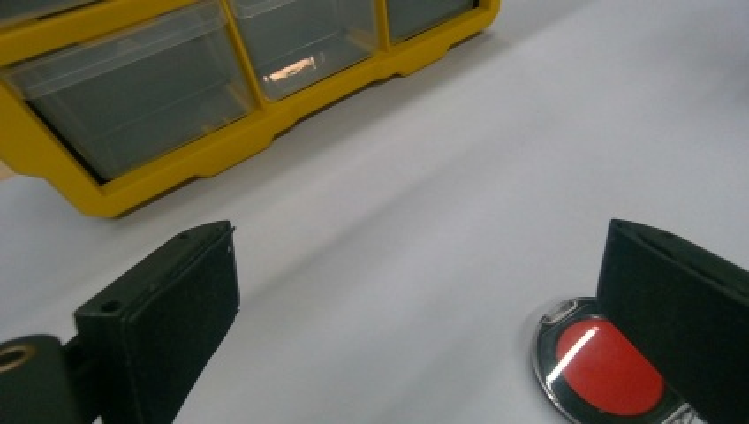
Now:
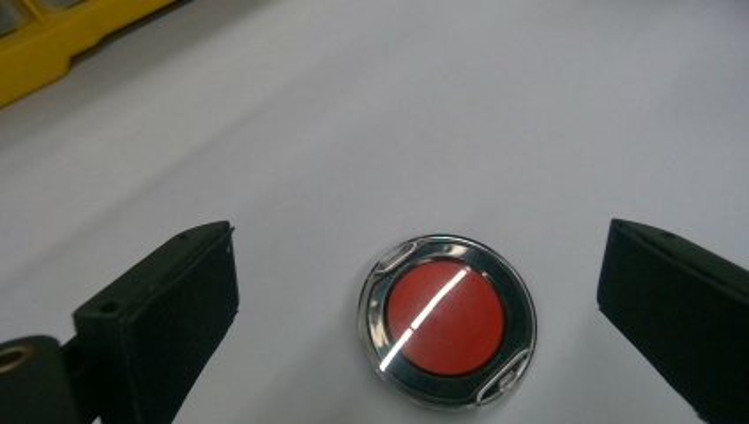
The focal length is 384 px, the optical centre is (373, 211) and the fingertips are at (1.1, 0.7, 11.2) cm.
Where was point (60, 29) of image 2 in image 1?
[275, 115]
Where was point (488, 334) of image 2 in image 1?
[649, 386]
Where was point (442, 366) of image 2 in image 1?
[610, 406]
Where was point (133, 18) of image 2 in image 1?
[319, 106]
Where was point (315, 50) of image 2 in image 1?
[464, 136]
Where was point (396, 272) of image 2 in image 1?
[561, 325]
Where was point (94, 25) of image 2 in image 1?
[295, 112]
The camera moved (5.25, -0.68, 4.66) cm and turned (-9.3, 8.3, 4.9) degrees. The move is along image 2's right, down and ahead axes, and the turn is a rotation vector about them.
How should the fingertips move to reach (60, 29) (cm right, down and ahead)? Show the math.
In image 1: (275, 115)
Lens distortion: small
Corrected for the turn = (275, 115) rotated by (9.3, -8.3, -4.9) degrees = (194, 51)
Shift in x = 194 − 60 = 134 px
Pixels from centre = 194 − 373 = -179 px
Depth = (focal length × move right − pixels from centre × move ahead) / shift = (384 × 5.25 − (-179) × 4.66) / 134 = (2016 − (-834.14)) / 134 = 2850.14 / 134 = 21.3 cm
Right of the camera ≈ -17.5 cm
Down from the camera ≈ -10.2 cm
Offset = (right, down, depth) − fingertips = (-17.5, -10.2, 21.3) − (1.1, 0.7, 11.2) = (-18.6, -10.9, 10.1) cm
Between the fingers? no
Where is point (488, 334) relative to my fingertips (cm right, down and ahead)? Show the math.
In image 1: (649, 386)
Lens distortion: small
Corrected for the turn = (649, 386) rotated by (9.3, -8.3, -4.9) degrees = (570, 286)
Shift in x = 570 − 488 = 82 px
Pixels from centre = 570 − 373 = 197 px
Depth = (focal length × move right − pixels from centre × move ahead) / shift = (384 × 5.25 − 197 × 4.66) / 82 = (2016 − 918.02) / 82 = 1097.98 / 82 = 13.4 cm
Right of the camera = (x − centre x) × depth / focal length = (488 − 373) × 13.4 / 384 = 4.0 cm
Down from the camera = (y − centre y) × depth / focal length = (334 − 211) × 13.4 / 384 = 4.3 cm
Offset = (right, down, depth) − fingertips = (4.0, 4.3, 13.4) − (1.1, 0.7, 11.2) = (2.9, 3.6, 2.2) cm
Between the fingers? no
